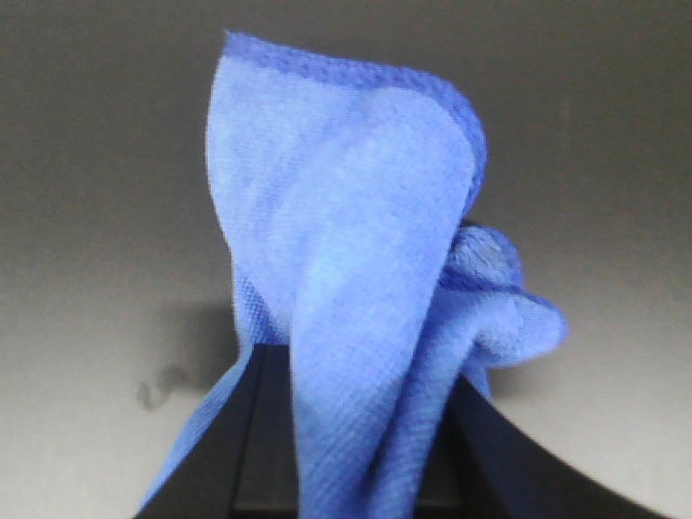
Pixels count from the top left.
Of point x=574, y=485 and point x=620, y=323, point x=574, y=485 is higher.
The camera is 16 centimeters above the table.
